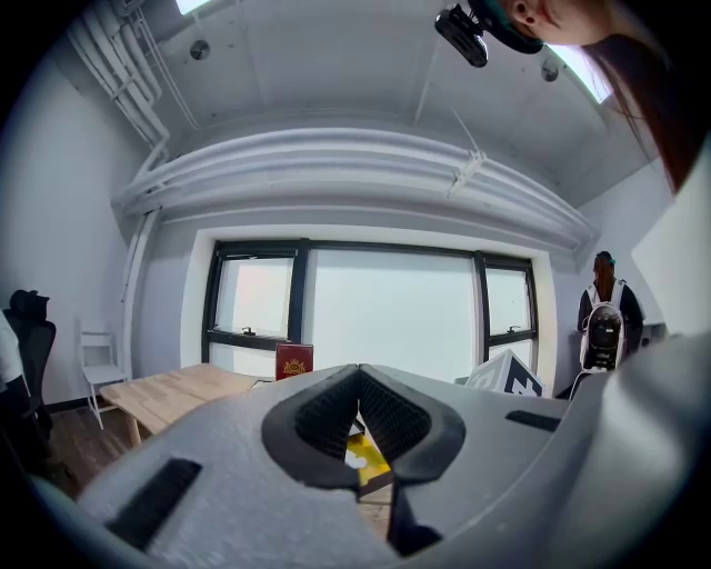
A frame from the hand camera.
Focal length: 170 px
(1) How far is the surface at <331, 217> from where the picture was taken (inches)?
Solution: The depth is 45.3 inches.
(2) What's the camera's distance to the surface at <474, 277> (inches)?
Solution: That's 56.5 inches.
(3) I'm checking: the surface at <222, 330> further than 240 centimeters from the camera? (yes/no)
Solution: No
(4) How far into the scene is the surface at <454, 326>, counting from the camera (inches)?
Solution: Close to 53.7 inches.
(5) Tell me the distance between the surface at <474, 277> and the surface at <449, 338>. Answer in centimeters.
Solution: My estimate is 64.9 centimeters.
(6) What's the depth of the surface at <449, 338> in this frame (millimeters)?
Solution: 1341 millimeters or so.
